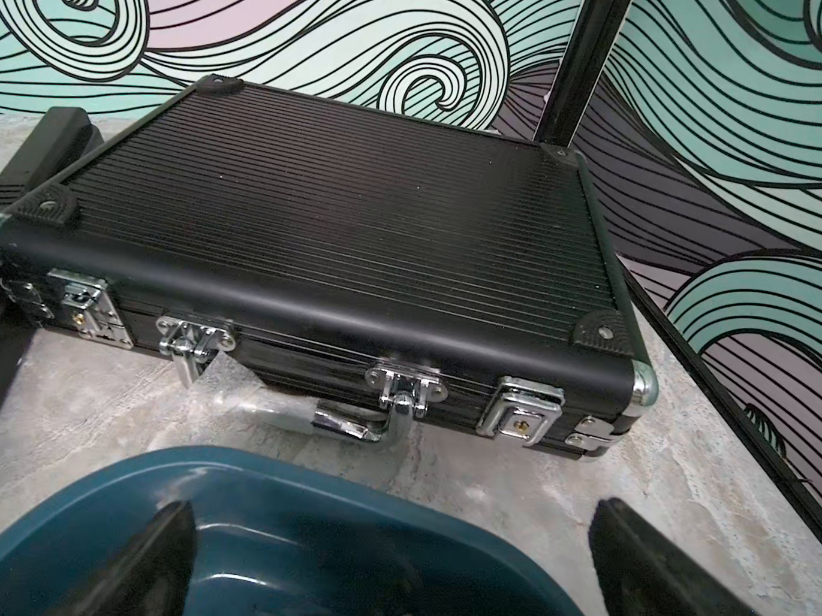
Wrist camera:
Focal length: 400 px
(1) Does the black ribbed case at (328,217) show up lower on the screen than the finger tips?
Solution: No.
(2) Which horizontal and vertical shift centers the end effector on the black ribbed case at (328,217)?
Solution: Left: 3.1 centimeters, up: 2.6 centimeters.
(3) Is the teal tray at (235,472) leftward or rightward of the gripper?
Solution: Left.
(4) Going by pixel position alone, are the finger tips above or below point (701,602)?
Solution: Above.
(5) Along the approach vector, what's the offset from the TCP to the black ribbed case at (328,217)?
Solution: 14.3 centimeters.
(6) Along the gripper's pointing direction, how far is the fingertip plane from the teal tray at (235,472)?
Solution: 2.6 centimeters.
